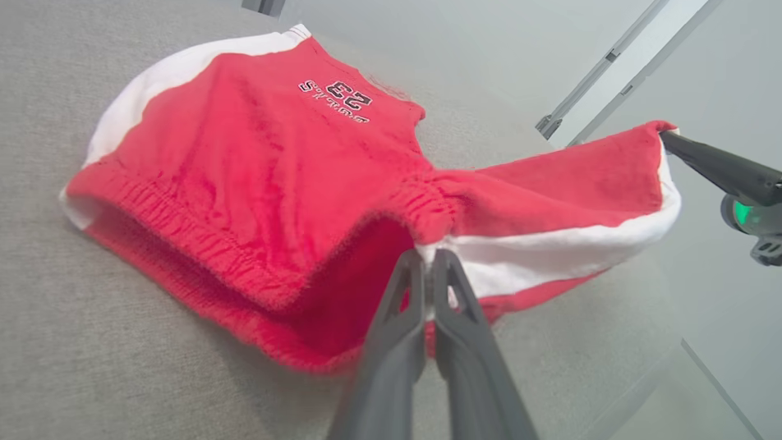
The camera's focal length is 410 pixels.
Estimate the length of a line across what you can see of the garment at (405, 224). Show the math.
Actual size ≈ 22.7 cm
Opposite edges: (91, 141), (593, 275)
Size in the image = √((593 - 91)² + (275 - 141)²) = 520 px
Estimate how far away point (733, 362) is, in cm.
106.5
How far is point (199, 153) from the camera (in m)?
0.205
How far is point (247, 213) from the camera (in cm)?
19.9
